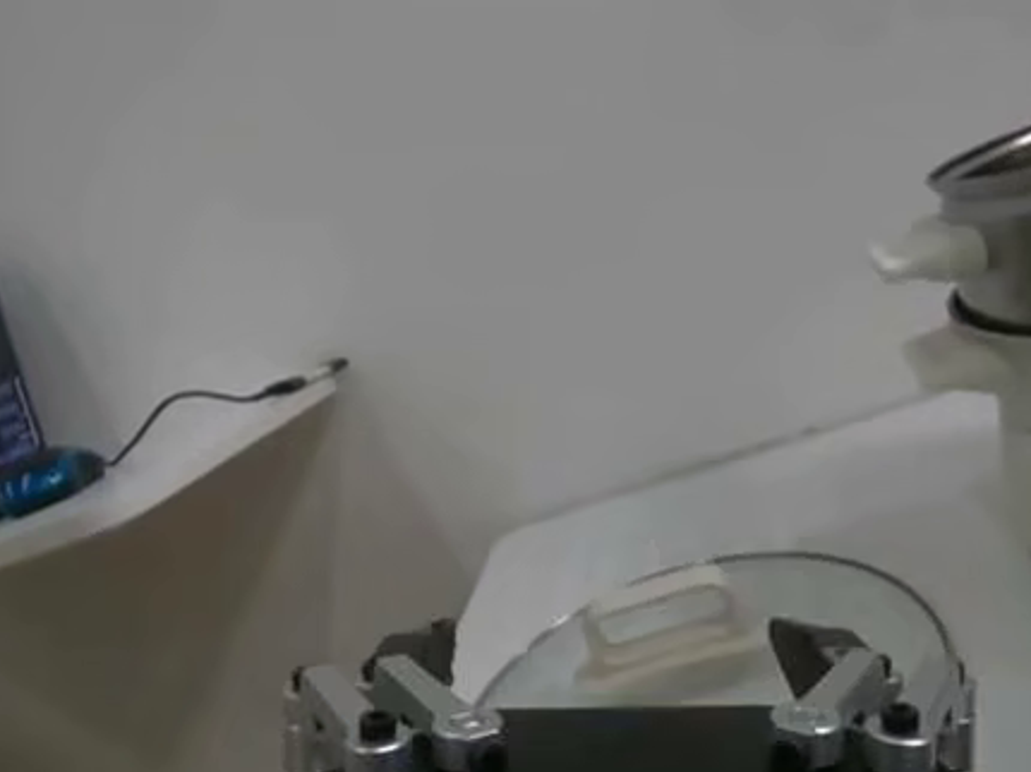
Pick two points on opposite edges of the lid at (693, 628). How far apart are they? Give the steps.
Real size ~ 26.0 cm
Edges: (546, 631), (942, 625)
Apparent size = sqrt((942 - 546)**2 + (631 - 625)**2) = 396 px
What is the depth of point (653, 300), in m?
0.723
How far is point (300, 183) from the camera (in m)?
0.728
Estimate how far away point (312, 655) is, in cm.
87.4
